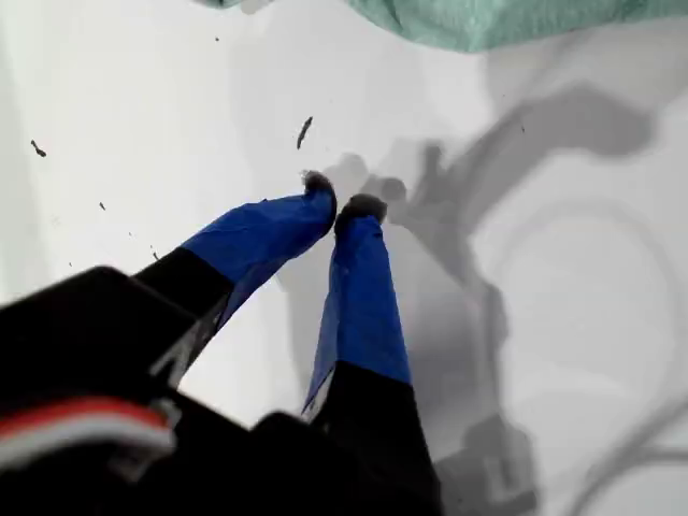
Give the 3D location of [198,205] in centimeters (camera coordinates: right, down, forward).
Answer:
(-6.1, -2.2, 22.6)

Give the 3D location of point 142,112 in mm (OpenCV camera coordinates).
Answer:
(-86, -63, 229)

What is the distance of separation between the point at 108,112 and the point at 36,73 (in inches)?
1.92

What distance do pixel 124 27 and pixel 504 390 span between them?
0.210 metres

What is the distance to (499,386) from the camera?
0.604 feet

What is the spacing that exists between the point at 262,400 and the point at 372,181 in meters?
0.110

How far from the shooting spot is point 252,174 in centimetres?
21.1

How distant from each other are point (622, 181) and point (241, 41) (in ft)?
0.465

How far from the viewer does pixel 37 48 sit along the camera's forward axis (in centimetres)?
24.9

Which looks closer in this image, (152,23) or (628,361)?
(628,361)

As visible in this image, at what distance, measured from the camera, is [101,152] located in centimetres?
24.5

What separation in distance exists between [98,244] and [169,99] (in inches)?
3.30

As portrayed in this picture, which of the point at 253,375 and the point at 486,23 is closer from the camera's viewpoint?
the point at 486,23

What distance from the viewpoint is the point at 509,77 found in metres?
0.163

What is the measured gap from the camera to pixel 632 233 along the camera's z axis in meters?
0.157

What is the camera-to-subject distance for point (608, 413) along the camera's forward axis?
0.558 ft

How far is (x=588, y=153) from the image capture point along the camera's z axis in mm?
158

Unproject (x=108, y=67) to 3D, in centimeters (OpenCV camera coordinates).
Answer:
(-10.2, -8.4, 23.3)

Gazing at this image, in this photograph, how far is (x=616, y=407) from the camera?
6.65 inches
